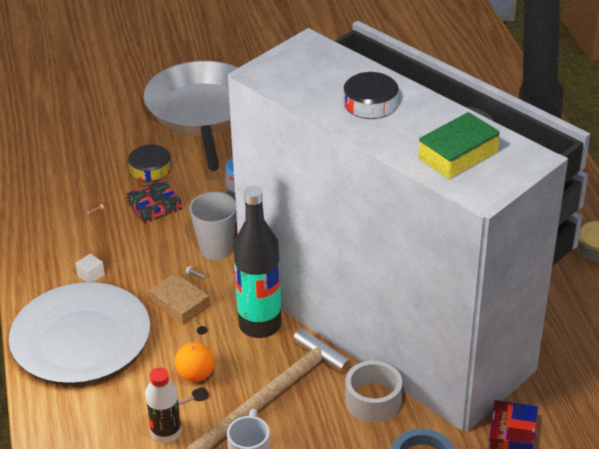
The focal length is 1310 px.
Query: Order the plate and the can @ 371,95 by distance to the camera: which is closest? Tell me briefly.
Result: Weighing the plate against the can @ 371,95 for camera distance, the nearer is the can.
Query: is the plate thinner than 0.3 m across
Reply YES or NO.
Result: YES.
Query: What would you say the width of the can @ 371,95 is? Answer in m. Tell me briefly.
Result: A grasp on the can @ 371,95 requires a jaw opening of about 0.08 m.
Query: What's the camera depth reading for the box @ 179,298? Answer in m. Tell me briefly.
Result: Looking through the camera, the box @ 179,298 is about 2.32 m away.
